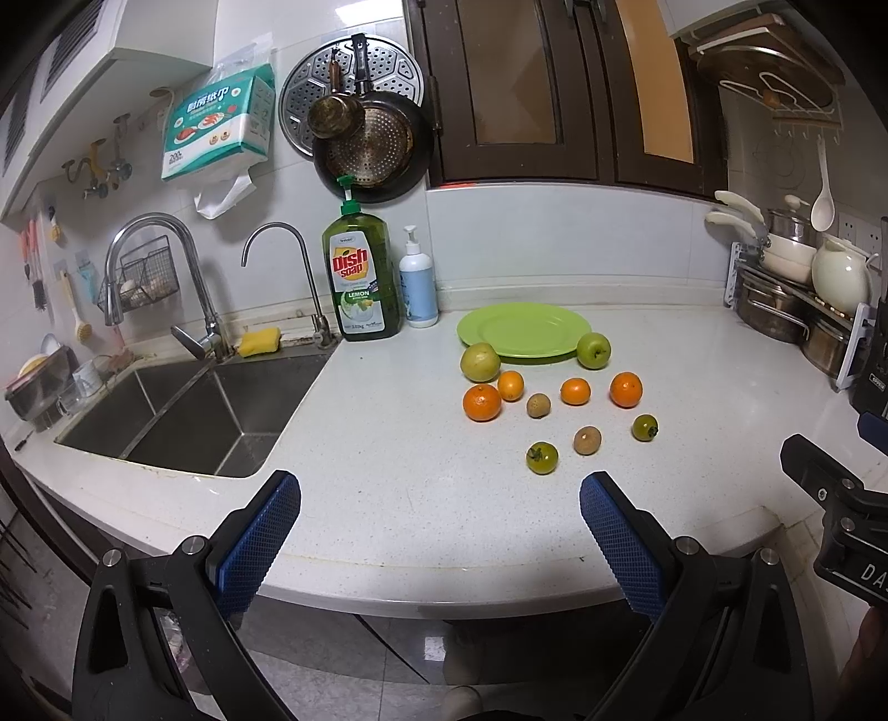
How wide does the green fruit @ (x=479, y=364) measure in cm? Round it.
5
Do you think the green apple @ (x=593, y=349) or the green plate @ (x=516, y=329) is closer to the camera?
green apple
